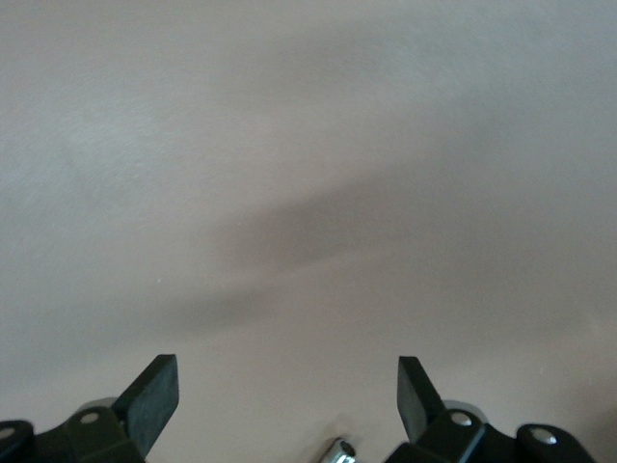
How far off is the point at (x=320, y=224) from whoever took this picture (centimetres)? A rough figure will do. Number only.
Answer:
24
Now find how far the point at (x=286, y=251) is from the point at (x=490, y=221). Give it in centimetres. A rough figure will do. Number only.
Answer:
14
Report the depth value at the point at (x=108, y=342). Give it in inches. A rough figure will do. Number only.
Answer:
10
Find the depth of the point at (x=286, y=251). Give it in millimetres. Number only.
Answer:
242
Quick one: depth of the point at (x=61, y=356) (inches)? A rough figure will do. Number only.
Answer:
10
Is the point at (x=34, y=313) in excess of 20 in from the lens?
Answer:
no
